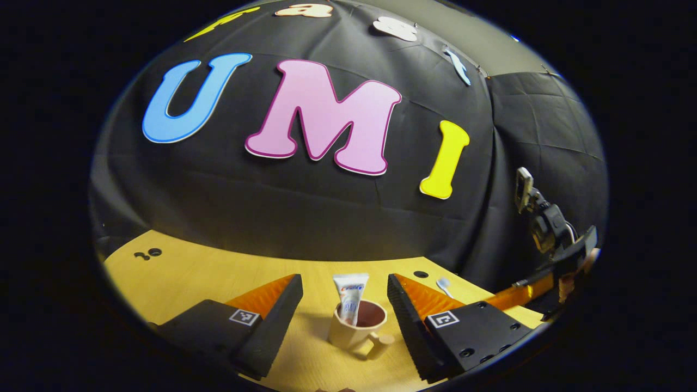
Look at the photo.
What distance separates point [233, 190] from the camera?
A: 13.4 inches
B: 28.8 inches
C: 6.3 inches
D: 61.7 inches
A
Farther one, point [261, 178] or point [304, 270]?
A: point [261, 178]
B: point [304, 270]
B
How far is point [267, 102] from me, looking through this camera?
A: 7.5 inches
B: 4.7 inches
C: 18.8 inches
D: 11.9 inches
D
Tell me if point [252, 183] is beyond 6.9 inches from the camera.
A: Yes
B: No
A
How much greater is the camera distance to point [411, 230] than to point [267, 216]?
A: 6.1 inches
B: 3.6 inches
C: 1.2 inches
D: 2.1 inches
A
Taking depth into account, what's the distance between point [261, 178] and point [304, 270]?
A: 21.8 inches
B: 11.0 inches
B
